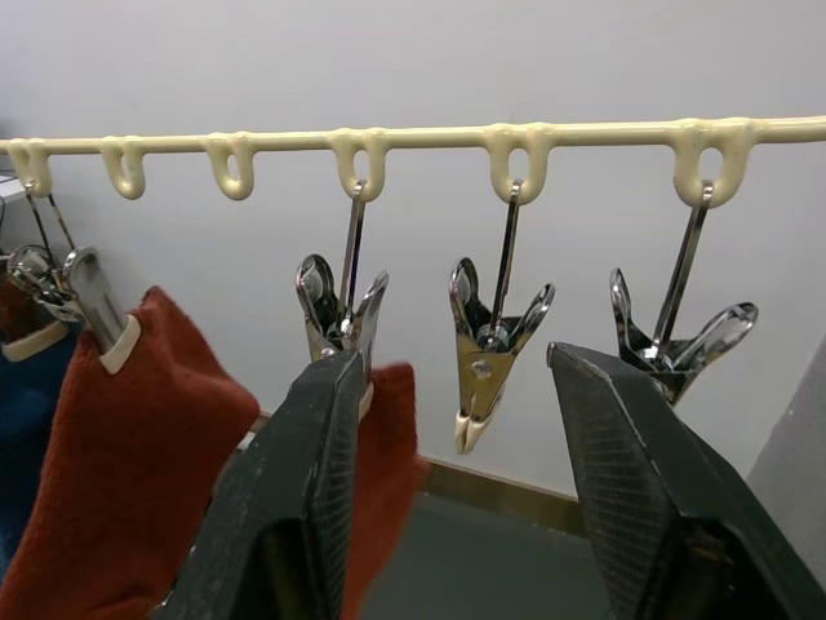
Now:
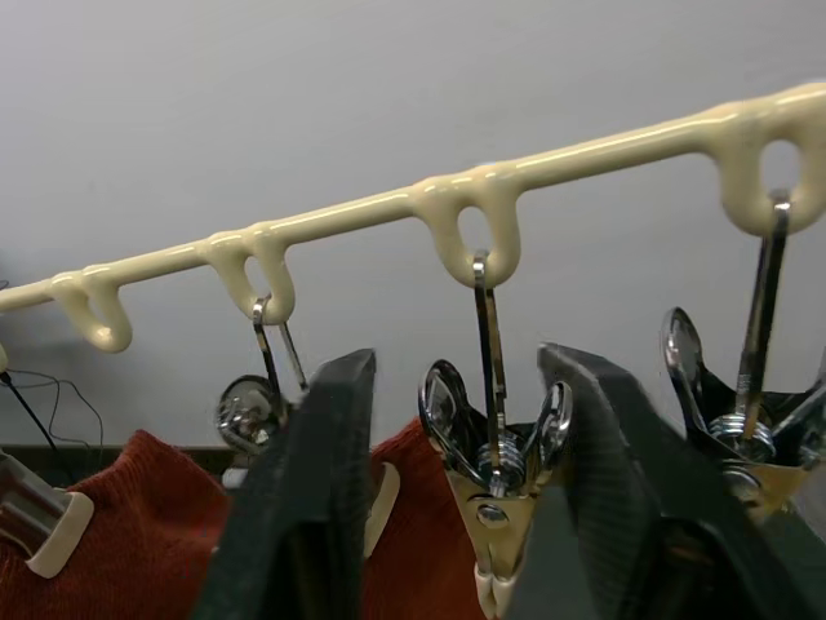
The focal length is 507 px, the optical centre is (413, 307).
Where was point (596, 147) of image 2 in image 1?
moved
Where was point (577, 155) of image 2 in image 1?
moved
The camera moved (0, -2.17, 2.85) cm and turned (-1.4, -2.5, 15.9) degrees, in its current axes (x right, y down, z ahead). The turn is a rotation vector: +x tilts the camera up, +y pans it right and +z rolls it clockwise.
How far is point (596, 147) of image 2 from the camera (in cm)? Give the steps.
Match in image 1: it moved, so can't triangulate
Estimated depth ≈ 8.1 cm
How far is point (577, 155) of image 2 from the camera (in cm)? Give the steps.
Match in image 1: it moved, so can't triangulate
Estimated depth ≈ 8.4 cm
